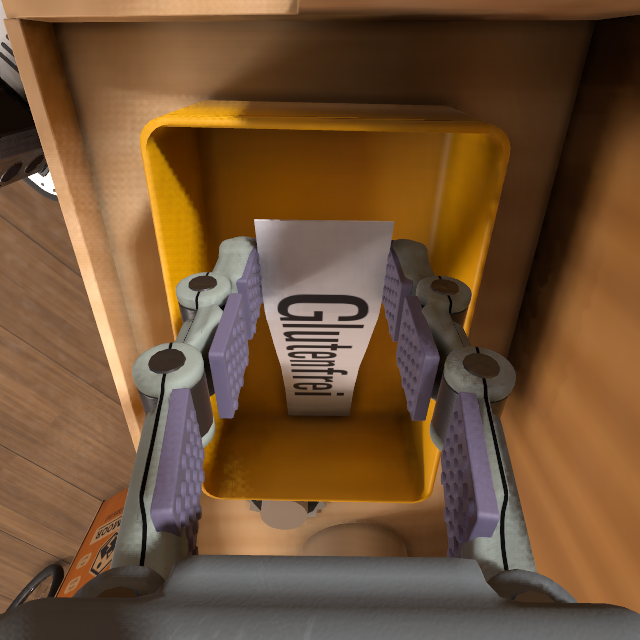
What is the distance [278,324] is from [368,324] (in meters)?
0.035

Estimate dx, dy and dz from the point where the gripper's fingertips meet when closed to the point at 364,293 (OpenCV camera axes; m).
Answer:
(0.015, -0.002, 0.015)

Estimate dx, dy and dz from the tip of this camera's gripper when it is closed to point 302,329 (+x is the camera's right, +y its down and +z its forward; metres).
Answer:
(-0.008, 0.012, 0.040)

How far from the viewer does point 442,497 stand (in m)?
0.356

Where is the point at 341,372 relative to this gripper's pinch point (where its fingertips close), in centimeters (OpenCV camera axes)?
(1.1, 3.7, 10.6)

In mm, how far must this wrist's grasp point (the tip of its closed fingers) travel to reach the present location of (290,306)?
23

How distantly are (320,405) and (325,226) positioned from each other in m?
0.179

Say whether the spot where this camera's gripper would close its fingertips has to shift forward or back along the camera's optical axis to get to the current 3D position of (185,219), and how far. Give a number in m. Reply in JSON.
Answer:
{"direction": "forward", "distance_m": 0.060}

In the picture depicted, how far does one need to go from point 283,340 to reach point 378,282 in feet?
0.193

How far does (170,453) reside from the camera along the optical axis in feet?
0.256

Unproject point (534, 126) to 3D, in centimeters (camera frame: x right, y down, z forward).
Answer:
(10.4, -9.4, 21.4)

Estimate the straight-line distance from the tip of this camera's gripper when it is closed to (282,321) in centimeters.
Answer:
3.5

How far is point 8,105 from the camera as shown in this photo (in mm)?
992

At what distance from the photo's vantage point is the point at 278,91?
0.208 meters

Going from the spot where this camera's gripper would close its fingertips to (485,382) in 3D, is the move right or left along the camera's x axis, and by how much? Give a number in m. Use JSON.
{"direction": "right", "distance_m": 0.033}

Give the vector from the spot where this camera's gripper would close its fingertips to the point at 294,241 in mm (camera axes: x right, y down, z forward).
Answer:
(-9, -17, -1)

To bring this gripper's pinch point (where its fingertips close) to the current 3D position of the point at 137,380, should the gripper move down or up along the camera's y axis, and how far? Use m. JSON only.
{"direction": "down", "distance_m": 0.020}

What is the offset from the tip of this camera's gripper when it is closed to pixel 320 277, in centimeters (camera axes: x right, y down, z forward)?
(-0.1, -0.7, 1.0)

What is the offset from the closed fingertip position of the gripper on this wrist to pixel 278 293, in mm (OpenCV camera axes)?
(-16, -2, 15)

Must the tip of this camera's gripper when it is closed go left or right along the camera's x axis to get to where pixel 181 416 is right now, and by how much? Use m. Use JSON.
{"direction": "left", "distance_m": 0.028}
